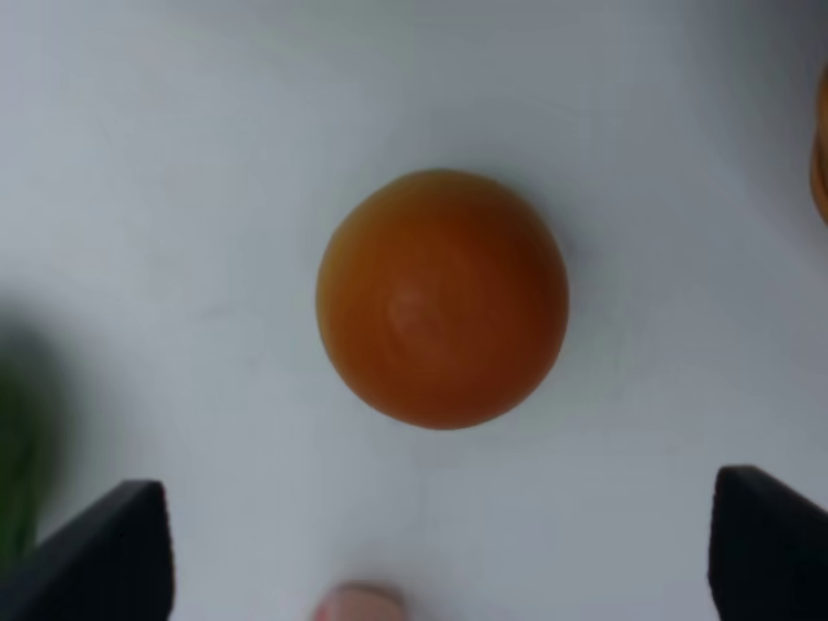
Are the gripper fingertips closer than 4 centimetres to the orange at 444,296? no
